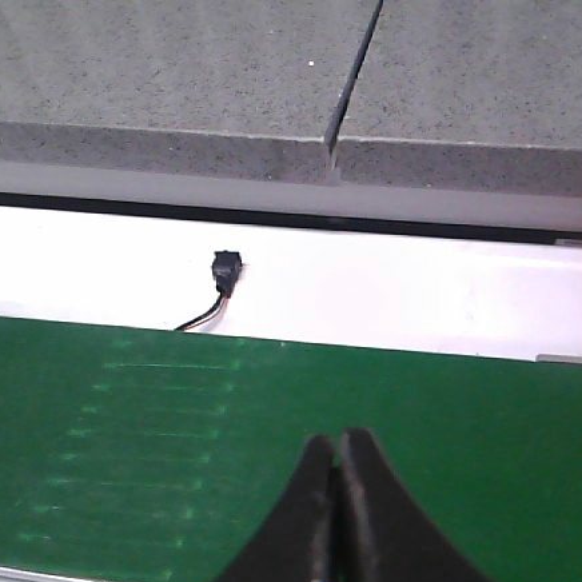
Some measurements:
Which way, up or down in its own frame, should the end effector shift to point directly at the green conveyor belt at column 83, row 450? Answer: down
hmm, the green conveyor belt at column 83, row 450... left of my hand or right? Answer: left
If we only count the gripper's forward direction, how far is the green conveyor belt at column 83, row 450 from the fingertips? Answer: 19.5 cm
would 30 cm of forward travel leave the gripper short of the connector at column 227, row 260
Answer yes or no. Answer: yes
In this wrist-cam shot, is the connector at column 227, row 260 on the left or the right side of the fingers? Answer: left
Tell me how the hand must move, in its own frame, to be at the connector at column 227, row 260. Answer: left by 8.7 cm; down by 7.6 cm; forward by 39.2 cm
